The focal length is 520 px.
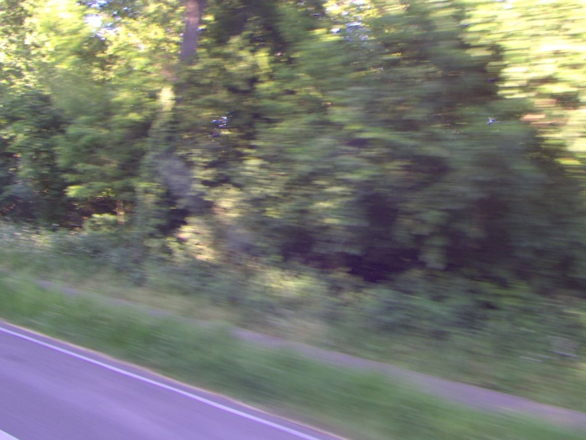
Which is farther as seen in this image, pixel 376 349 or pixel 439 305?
pixel 439 305

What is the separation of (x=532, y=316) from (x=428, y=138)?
3498 mm

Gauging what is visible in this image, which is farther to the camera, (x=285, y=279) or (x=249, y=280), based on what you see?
(x=249, y=280)

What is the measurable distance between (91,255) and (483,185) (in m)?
10.6

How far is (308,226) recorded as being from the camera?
1133 centimetres

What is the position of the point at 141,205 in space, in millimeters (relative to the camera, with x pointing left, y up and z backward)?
(3978, 350, -13838)

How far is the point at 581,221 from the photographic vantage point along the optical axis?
27.2 feet

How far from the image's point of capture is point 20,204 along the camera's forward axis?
17757 mm

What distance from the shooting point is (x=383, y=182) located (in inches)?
347

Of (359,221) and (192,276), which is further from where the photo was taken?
(192,276)

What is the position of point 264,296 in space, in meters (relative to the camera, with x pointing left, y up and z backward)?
(0.54, -1.40, -9.88)

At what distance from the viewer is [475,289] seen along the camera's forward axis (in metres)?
9.51

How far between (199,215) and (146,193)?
1506 millimetres

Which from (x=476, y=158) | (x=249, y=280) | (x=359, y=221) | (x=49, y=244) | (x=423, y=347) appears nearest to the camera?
(x=476, y=158)

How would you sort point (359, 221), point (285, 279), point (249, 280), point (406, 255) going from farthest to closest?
1. point (249, 280)
2. point (285, 279)
3. point (406, 255)
4. point (359, 221)

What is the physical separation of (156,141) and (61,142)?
168 inches

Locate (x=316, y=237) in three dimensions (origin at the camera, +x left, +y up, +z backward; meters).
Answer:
(-0.49, -0.35, -10.74)

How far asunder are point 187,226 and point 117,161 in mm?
3734

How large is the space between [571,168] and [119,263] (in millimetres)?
10151

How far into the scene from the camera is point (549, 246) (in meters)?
8.54

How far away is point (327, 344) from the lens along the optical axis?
28.5 feet

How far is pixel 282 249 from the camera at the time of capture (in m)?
12.4

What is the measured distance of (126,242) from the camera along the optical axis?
15.4 metres
